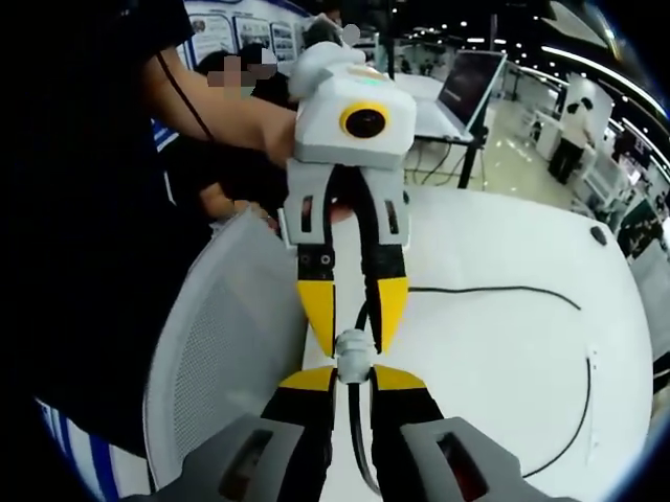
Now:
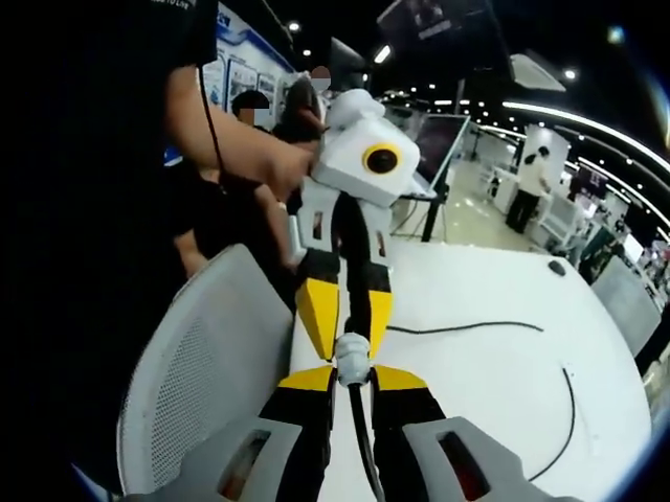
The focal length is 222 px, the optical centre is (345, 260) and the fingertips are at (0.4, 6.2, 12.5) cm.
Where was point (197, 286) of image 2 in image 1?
[207, 259]
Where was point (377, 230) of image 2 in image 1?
[386, 200]
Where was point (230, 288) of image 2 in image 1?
[245, 254]
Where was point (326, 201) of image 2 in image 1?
[316, 180]
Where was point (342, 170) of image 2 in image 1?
[323, 144]
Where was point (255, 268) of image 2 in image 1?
[271, 230]
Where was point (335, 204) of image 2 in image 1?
[328, 182]
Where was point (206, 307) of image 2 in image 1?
[220, 280]
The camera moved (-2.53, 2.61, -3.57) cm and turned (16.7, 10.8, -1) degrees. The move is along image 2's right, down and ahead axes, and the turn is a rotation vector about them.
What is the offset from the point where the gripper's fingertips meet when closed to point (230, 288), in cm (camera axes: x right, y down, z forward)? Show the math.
Match in image 1: (245, 254)
Lens distortion: too large to triangulate
Depth ≈ 26.2 cm
Right of the camera ≈ -15.0 cm
Down from the camera ≈ 3.7 cm
Offset = (right, down, depth) - fingertips = (-15.0, 3.7, 26.2) - (0.4, 6.2, 12.5) = (-15.4, -2.5, 13.7) cm
Between the fingers? no
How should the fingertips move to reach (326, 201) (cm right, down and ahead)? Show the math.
Match in image 1: (316, 180)
Lens distortion: small
Corrected for the turn = (316, 180) rotated by (-16.7, -10.8, 1) degrees = (276, 245)
Disparity in x = 276 - 326 = -50 px
Pixels from centre = 276 - 345 = -69 px
Depth = (focal length * move right - pixels from centre * move ahead) / disparity = (222 * (-2.53) - (-69) * (-3.57)) / (-50) = (-561.66 - 246.33) / (-50) = -807.99 / (-50) = 16.2 cm
Right of the camera = (x - centre x) * depth / focal length = (326 - 345) * 16.2 / 222 = -1.4 cm
Down from the camera = (y - centre y) * depth / focal length = (201 - 260) * 16.2 / 222 = -4.3 cm
Offset = (right, down, depth) - fingertips = (-1.4, -4.3, 16.2) - (0.4, 6.2, 12.5) = (-1.8, -10.5, 3.7) cm
Between the fingers? no
